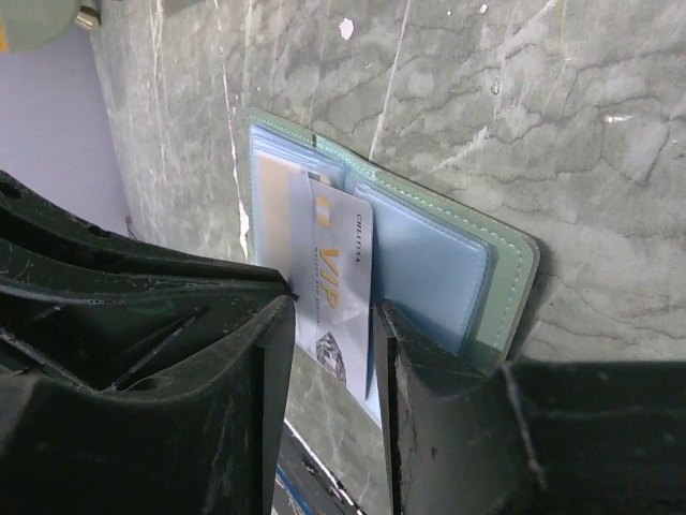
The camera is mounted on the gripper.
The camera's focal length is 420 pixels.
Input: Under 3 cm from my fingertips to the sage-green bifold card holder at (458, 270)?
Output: nope
